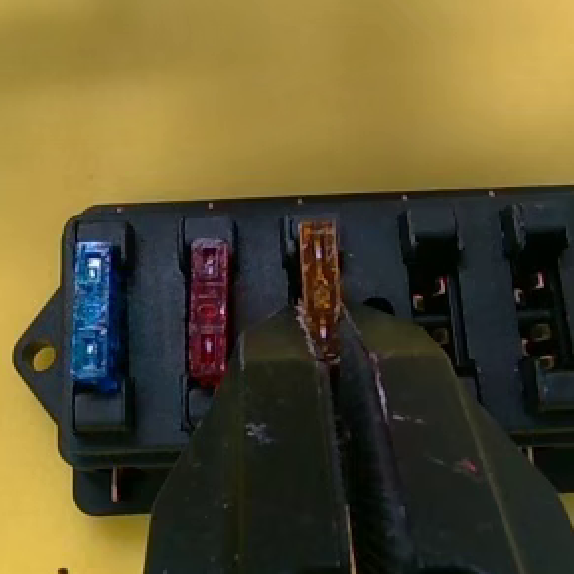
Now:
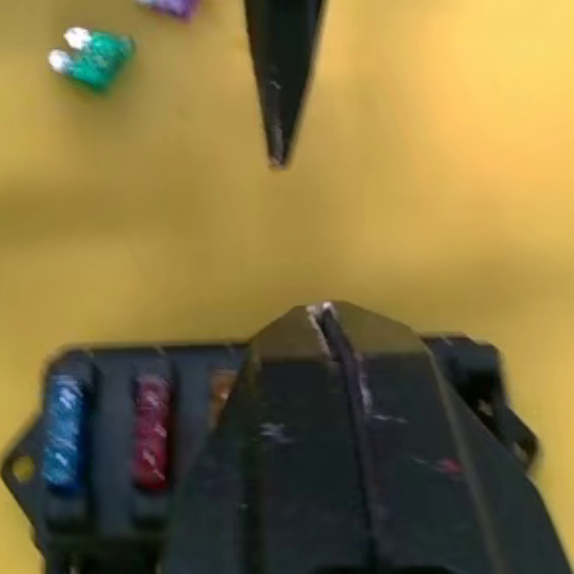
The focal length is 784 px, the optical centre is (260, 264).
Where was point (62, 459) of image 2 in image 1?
[92, 349]
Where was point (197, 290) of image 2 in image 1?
[257, 138]
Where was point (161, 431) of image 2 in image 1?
[222, 310]
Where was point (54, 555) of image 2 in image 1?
[85, 466]
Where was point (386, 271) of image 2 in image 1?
[497, 114]
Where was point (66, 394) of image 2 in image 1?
[96, 265]
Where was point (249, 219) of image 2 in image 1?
[320, 48]
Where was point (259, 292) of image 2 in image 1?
[335, 141]
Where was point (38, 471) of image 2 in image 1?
[62, 365]
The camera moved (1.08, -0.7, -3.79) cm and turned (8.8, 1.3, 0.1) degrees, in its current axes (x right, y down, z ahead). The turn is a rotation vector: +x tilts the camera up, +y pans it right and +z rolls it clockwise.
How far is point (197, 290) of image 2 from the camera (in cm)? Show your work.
Same point in image 1: (257, 138)
Lens distortion: small
Without the rotation = (257, 138) rotated by (-8.8, -1.3, -0.1) degrees = (239, 259)
Shift in x = 239 - 197 = 42 px
Pixels from centre = 239 - 260 = -21 px
Depth = (focal length × move right - pixels from centre × move ahead) / shift = (784 × 1.08 - (-21) × (-3.79)) / 42 = (846.72 - 79.59) / 42 = 767.13 / 42 = 18.3 cm
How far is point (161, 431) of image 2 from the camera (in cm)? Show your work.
Same point in image 1: (222, 310)
Lens distortion: small
Without the rotation = (222, 310) rotated by (-8.8, -1.3, -0.1) degrees = (203, 433)
Shift in x = 203 - 161 = 42 px
Pixels from centre = 203 - 260 = -57 px
Depth = (focal length × move right - pixels from centre × move ahead) / shift = (784 × 1.08 - (-57) × (-3.79)) / 42 = (846.72 - 216.03) / 42 = 630.69 / 42 = 15.0 cm
